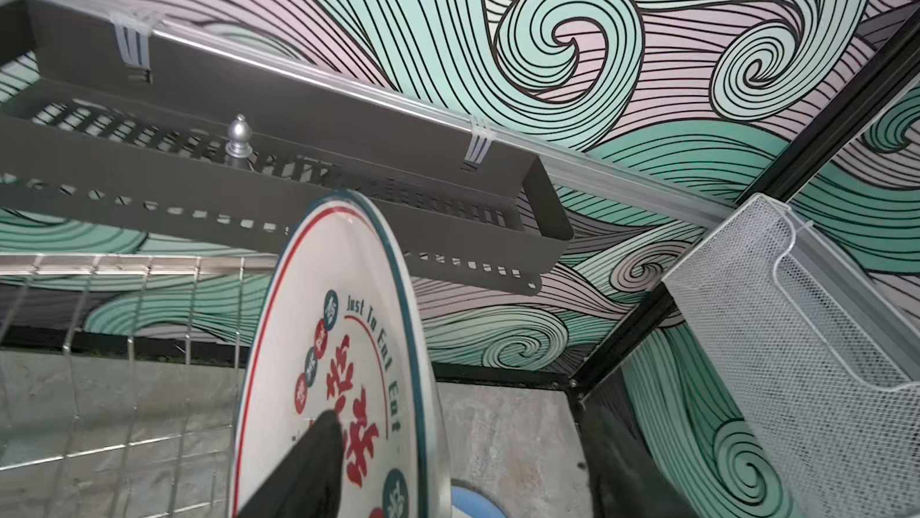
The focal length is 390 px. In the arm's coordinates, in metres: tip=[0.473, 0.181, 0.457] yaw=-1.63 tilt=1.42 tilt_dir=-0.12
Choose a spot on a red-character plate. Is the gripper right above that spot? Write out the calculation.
Red-character plate: at (338, 352)
Where the gripper would land: (417, 484)
Error right in the picture: about -0.028 m
Error up in the picture: about 0.056 m
Picture right, in the arm's axes = (cos(yaw), sin(yaw)) = (cos(-1.63), sin(-1.63)) = (-0.059, -0.998)
Picture up, in the arm's axes = (-sin(yaw), cos(yaw)) = (0.998, -0.059)
Move = error right * picture right + error up * picture up = -0.028 * (-0.059, -0.998) + 0.056 * (0.998, -0.059) = (0.058, 0.025) m
New position = tip + move = (0.473, 0.181) + (0.058, 0.025) = (0.531, 0.206) m
Length of the move = sqrt(0.058^2 + 0.025^2) = 0.063 m
Lined up (within 0.02 m)? 0.063 >= 0.02, so no
